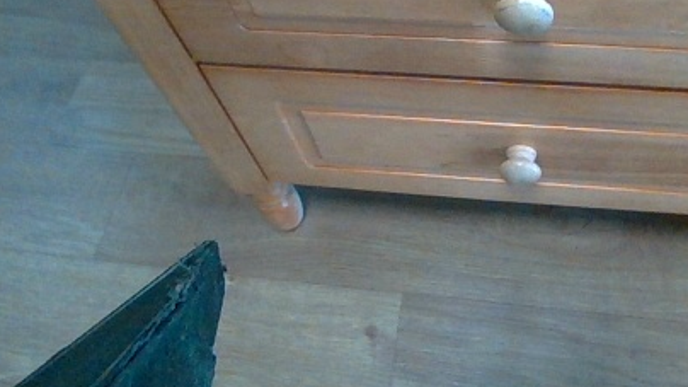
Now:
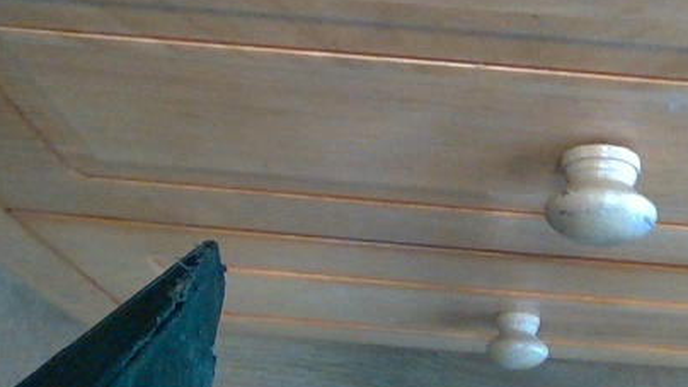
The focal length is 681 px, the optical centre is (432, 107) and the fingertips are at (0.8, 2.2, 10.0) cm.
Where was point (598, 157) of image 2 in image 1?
out of view
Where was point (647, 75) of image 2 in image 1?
out of view
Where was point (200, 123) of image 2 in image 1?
out of view
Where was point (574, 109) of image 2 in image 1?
out of view
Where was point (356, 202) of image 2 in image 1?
[399, 37]
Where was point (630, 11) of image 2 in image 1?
out of view
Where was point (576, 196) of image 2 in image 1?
out of view
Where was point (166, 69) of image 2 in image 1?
out of view
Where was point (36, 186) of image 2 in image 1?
[218, 40]
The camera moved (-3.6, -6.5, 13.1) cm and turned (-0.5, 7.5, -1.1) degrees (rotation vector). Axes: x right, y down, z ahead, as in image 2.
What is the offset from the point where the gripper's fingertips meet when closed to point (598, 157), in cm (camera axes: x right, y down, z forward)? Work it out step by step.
Match in image 1: out of view, so can't triangulate
Depth by eye ≈ 15.3 cm
Right of the camera = (x − centre x) × depth / focal length = (598 − 432) × 15.3 / 681 = 3.7 cm
Down from the camera = (y − centre y) × depth / focal length = (157 − 107) × 15.3 / 681 = 1.1 cm
From the fingertips = (right, down, depth) − fingertips = (3.7, 1.1, 15.3) − (0.8, 2.2, 10.0) = (2.9, -1.1, 5.3) cm
Would the fingertips close on that exact spot? no
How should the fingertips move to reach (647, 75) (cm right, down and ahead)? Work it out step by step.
Match in image 1: out of view, so can't triangulate
Depth by eye ≈ 13.3 cm
Right of the camera = (x − centre x) × depth / focal length = (647 − 432) × 13.3 / 681 = 4.2 cm
Down from the camera = (y − centre y) × depth / focal length = (75 − 107) × 13.3 / 681 = -0.6 cm
From the fingertips = (right, down, depth) − fingertips = (4.2, -0.6, 13.3) − (0.8, 2.2, 10.0) = (3.4, -2.8, 3.3) cm
Would the fingertips close on that exact spot? no
